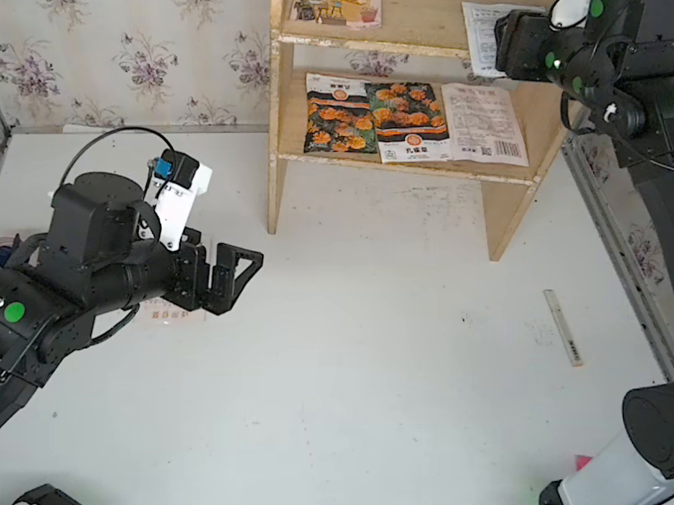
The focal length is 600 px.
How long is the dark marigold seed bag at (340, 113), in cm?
16.1
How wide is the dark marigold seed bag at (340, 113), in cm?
11.4
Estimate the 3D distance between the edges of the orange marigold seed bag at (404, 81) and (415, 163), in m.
0.161
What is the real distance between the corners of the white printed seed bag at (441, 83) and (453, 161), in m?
0.159
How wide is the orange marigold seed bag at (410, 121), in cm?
11.5
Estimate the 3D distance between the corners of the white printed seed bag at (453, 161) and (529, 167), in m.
0.112
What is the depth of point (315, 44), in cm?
74.3
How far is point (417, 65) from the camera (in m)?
1.177
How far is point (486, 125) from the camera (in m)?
0.932
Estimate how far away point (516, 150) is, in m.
0.902
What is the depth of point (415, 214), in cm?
110.3
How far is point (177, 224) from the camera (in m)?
0.583
